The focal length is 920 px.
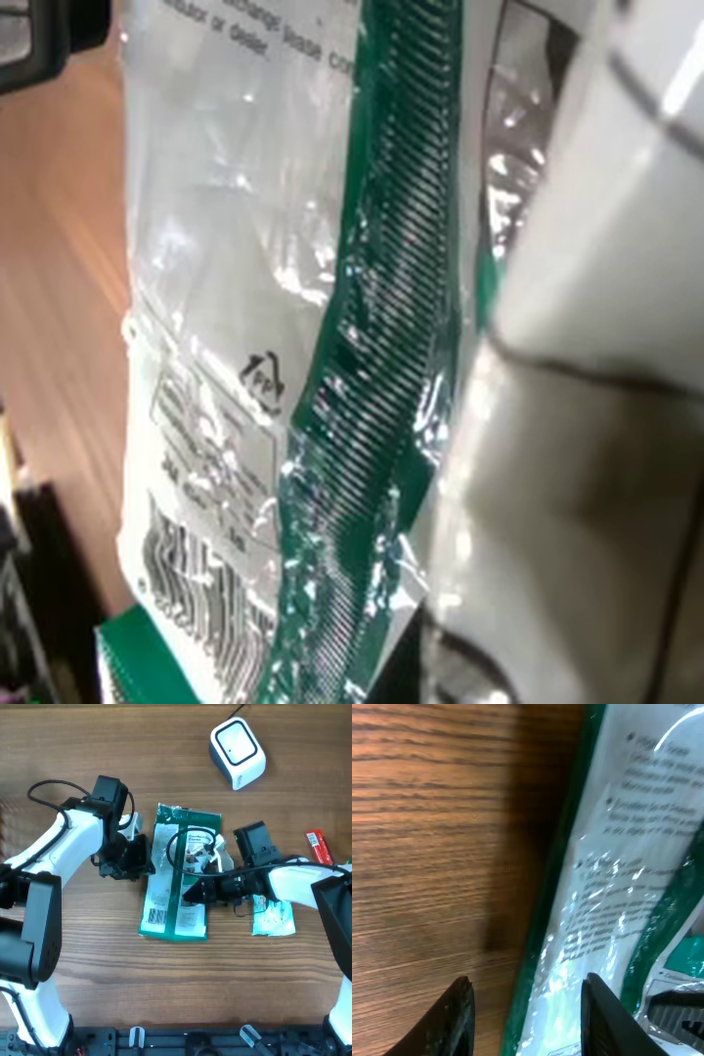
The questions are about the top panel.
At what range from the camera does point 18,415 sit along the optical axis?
571 millimetres

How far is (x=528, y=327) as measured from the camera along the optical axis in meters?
0.061

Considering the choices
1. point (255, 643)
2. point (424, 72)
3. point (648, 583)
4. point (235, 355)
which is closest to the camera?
point (648, 583)

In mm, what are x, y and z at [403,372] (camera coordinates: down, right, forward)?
(3, 8, 126)

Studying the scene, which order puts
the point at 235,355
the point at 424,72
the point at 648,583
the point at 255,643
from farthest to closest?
the point at 255,643 > the point at 235,355 > the point at 424,72 > the point at 648,583

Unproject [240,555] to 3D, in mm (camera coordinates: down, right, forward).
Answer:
(39, -21, 185)

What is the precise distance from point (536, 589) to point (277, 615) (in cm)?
12.1

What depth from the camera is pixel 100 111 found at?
8.79 inches

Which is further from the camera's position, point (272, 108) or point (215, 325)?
point (215, 325)

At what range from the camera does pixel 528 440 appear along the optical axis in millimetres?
62

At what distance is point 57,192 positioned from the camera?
29.5cm

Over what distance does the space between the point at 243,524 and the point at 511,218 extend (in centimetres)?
10.3

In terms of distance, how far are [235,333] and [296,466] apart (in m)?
0.026

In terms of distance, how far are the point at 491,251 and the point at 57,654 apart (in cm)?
37.3

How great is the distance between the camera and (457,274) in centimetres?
11.0

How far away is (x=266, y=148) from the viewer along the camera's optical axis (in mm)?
145

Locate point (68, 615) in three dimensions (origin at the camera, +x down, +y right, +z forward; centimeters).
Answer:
(11.6, -12.2, 43.6)

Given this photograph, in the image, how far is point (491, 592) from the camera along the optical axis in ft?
0.211

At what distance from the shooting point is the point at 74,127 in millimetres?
253

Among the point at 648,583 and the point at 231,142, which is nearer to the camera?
the point at 648,583

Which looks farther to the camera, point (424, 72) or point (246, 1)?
point (246, 1)

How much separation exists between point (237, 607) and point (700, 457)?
0.485ft

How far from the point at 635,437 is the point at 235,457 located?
12.6 cm
